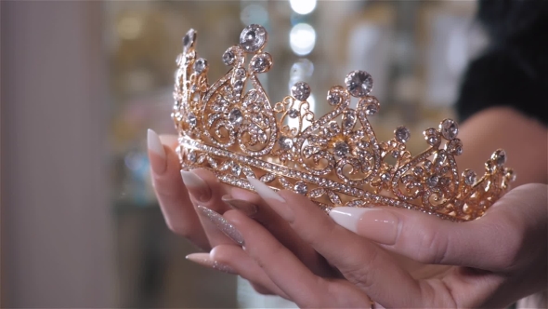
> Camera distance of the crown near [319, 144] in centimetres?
32.1
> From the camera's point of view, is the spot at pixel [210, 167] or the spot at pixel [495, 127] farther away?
spot at pixel [495, 127]
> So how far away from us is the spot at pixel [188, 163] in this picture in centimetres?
34.0
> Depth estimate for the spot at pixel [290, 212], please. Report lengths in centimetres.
28.7
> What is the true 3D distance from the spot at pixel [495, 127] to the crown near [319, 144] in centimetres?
14.2
